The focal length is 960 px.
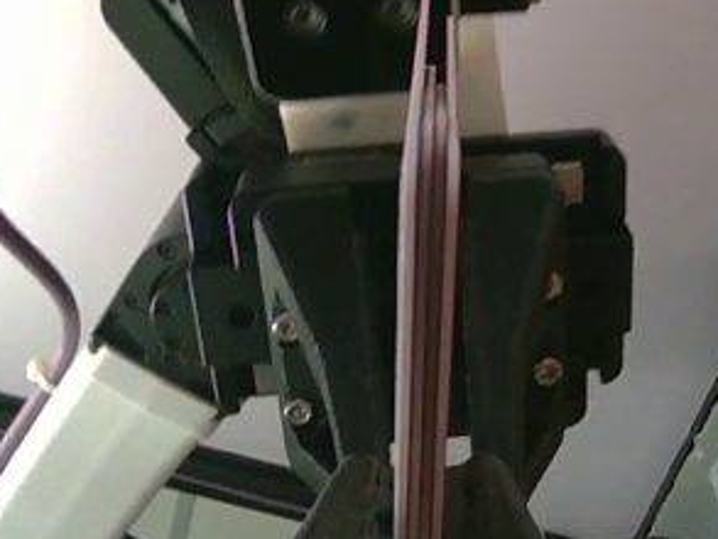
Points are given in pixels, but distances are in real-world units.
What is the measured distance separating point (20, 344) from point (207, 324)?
605 millimetres

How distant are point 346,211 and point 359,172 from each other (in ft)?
0.049

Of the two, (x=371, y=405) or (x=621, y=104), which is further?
(x=621, y=104)

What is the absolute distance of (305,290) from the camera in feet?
0.595

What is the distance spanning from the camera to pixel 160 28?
27.0 centimetres

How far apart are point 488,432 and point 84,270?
0.621 meters

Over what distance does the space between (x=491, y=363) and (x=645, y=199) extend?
530 mm

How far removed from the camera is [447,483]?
83 millimetres

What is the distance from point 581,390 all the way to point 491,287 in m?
0.065

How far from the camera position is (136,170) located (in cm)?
68.4

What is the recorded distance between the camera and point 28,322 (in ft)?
2.557

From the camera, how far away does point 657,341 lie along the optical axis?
28.56 inches

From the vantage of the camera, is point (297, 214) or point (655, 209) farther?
point (655, 209)

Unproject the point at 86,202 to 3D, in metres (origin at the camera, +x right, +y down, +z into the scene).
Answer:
(-0.196, -0.050, 0.704)

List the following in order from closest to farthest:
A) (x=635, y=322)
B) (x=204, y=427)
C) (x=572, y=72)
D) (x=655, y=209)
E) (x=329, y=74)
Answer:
(x=329, y=74), (x=204, y=427), (x=572, y=72), (x=655, y=209), (x=635, y=322)

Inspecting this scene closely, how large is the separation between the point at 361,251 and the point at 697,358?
1.972 ft

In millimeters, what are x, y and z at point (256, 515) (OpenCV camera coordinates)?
(-86, 208, 849)

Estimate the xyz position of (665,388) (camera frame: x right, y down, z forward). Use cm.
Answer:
(23.9, 9.2, 74.8)

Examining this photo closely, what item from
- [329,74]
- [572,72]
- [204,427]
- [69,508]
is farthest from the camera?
[572,72]

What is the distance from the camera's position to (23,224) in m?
0.722

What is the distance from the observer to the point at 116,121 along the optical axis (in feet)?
2.179

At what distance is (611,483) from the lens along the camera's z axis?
0.810 meters

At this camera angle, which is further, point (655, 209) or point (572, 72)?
point (655, 209)
